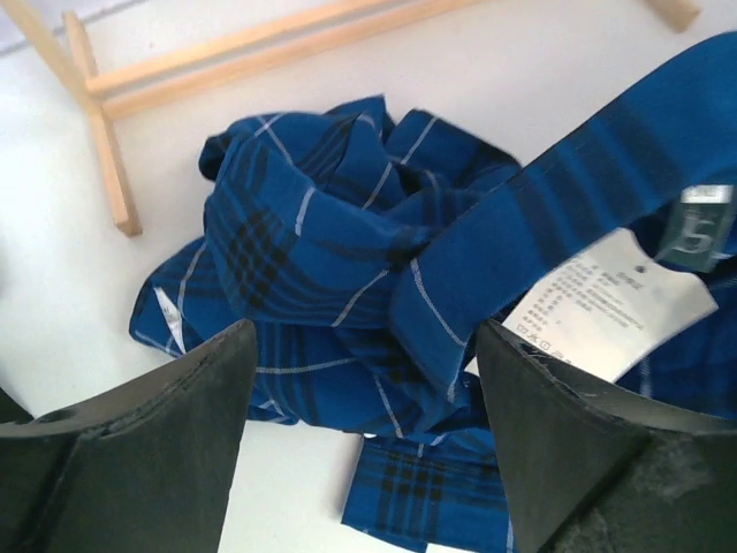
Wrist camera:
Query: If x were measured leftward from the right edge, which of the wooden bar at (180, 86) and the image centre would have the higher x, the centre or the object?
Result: the object
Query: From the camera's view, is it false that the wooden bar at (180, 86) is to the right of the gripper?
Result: yes
